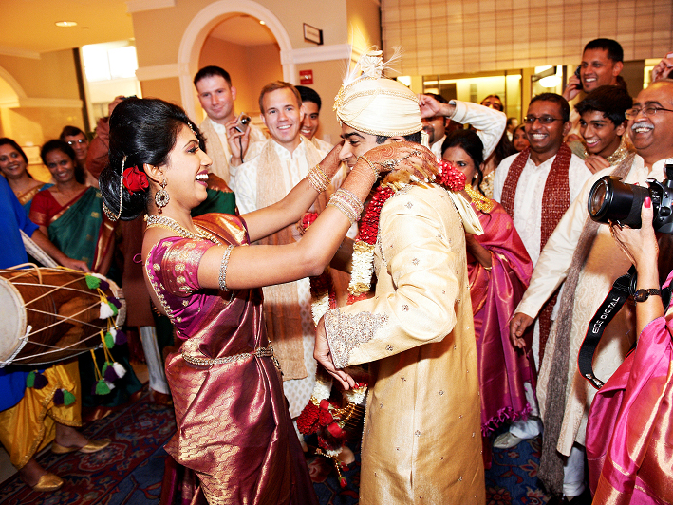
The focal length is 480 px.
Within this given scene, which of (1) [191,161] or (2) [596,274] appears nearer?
(1) [191,161]

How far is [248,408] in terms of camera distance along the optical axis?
148cm

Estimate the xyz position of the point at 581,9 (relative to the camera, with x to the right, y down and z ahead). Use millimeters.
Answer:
(3531, -3522, 7167)

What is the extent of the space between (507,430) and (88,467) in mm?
2442

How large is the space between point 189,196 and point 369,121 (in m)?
0.59

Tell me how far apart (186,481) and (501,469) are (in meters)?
1.68

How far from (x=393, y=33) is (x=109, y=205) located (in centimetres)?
731

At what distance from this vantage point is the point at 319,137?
257 inches

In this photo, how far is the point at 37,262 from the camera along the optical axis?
311cm

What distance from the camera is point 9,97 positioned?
30.9ft

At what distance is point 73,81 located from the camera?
10565 millimetres

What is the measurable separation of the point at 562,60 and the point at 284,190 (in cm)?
632

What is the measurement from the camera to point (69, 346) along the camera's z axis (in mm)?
2415

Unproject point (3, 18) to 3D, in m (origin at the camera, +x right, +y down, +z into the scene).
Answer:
(-5.24, -3.68, 7.37)

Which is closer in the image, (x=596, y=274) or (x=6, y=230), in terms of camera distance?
(x=596, y=274)

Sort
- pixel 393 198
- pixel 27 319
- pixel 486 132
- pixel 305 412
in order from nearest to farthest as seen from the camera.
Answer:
pixel 393 198, pixel 305 412, pixel 27 319, pixel 486 132

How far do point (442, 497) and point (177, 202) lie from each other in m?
1.15

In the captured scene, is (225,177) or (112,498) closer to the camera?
(112,498)

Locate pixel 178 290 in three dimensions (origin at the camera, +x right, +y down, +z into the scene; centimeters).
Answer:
(-43, 10, 130)

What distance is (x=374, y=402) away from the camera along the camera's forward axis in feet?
4.54

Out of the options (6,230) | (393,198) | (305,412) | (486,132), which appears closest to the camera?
(393,198)

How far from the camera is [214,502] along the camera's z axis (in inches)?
56.0

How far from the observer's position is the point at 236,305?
147 centimetres
